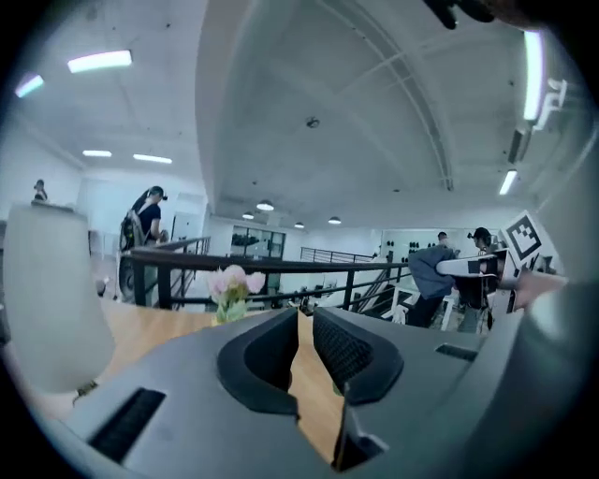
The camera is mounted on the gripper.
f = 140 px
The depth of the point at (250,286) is 33.9 centimetres.
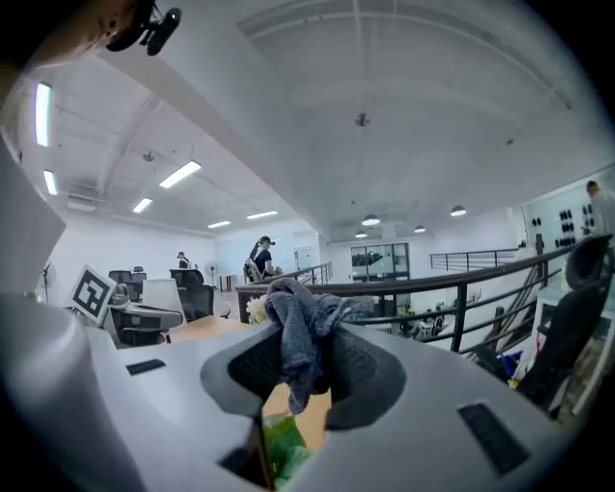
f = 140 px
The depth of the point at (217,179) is 314.1 centimetres.
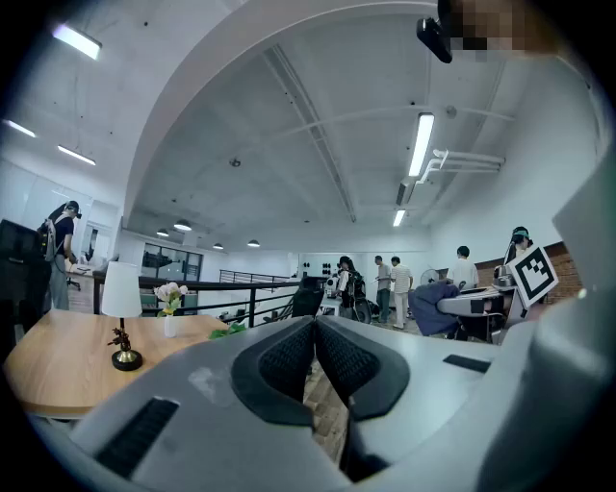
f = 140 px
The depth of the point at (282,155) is 261.7 centimetres.
